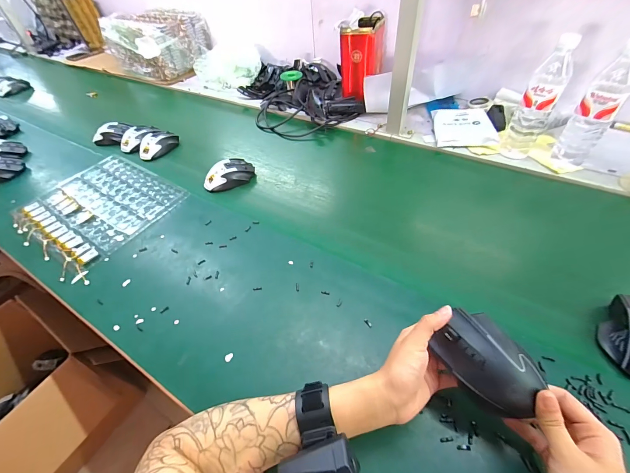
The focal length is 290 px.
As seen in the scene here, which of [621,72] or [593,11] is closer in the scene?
[621,72]

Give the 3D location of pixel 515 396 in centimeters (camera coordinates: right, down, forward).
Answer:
(19.2, 15.2, 27.9)

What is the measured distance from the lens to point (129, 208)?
0.631 m

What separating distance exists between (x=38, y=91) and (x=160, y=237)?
1844 millimetres

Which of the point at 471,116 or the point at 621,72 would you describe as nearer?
the point at 621,72

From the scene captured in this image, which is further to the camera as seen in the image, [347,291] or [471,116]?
[471,116]

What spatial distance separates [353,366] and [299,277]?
0.162 m

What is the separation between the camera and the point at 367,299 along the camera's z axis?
44.2 cm

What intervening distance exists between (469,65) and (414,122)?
0.733ft

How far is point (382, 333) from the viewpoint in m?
0.407

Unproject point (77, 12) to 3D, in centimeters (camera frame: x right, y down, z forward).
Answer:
(-110.6, -103.9, 135.9)

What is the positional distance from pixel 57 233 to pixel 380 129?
2.507ft

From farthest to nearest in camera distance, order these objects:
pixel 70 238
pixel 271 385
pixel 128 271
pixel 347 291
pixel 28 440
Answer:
pixel 28 440 > pixel 70 238 > pixel 128 271 > pixel 347 291 > pixel 271 385

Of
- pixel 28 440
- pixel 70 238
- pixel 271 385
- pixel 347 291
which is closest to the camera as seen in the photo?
pixel 271 385

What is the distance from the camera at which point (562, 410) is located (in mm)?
277

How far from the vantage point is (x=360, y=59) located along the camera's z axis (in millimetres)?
775

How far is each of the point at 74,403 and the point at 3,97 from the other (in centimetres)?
121.6

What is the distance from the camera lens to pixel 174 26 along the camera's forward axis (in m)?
1.067

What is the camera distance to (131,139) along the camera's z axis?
802 millimetres

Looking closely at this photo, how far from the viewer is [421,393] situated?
0.300 meters

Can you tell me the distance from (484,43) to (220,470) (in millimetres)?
1024

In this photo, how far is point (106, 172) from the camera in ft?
2.350

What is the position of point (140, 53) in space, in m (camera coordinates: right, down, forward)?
(-0.632, -0.662, 1.056)
